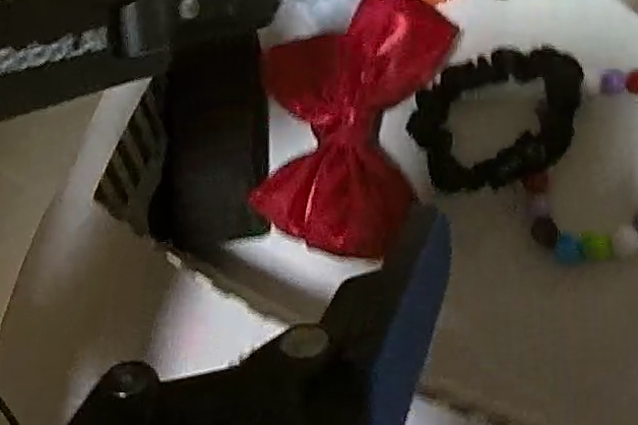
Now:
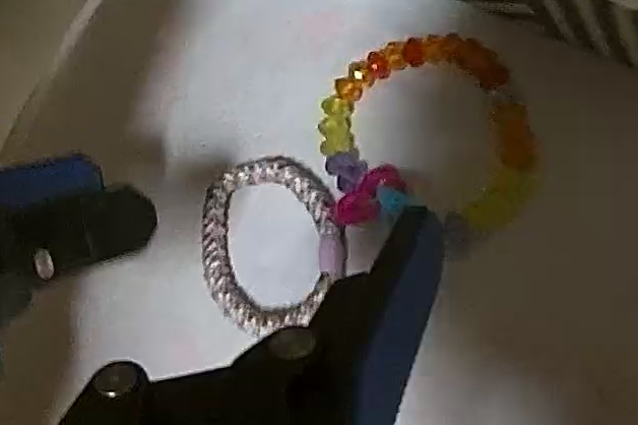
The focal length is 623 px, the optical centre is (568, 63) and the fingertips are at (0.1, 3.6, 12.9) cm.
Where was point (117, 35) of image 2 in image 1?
[46, 321]
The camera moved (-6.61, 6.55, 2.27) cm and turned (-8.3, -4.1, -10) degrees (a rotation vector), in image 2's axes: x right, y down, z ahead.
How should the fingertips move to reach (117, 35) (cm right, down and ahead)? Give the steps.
Same point in image 1: (46, 321)
Lens distortion: too large to triangulate
Depth by eye ≈ 24.4 cm
Right of the camera ≈ -21.8 cm
Down from the camera ≈ -1.4 cm
Offset = (right, down, depth) − fingertips = (-21.8, -1.4, 24.4) − (0.1, 3.6, 12.9) = (-21.9, -5.0, 11.5) cm
Is that point where the fingertips would close? no
